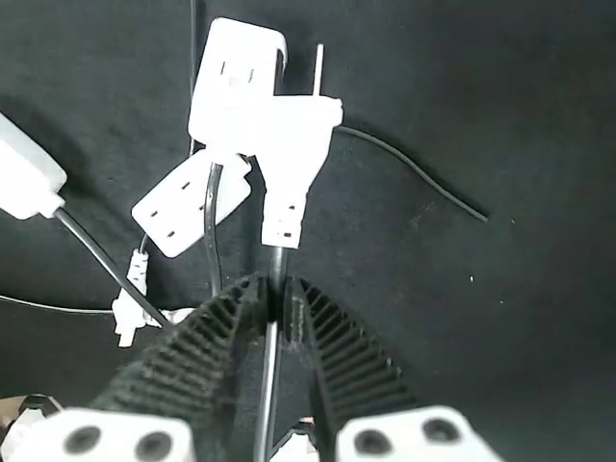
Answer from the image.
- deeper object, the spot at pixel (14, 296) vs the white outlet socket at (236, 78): spot at pixel (14, 296)
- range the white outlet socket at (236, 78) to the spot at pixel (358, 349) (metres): 0.116
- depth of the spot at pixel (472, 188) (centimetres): 20.6
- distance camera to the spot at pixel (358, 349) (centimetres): 9.9
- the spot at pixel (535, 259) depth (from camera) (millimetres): 220
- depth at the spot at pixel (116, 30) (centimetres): 18.5
